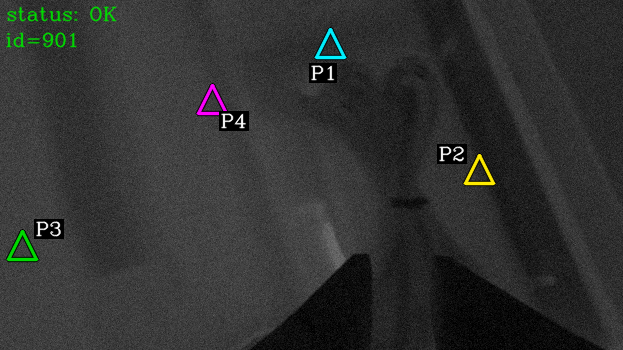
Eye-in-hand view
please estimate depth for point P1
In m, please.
0.283
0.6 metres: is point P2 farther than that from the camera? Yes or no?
no
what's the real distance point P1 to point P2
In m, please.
0.113
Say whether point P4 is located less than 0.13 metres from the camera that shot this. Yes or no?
no
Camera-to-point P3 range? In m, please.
0.237
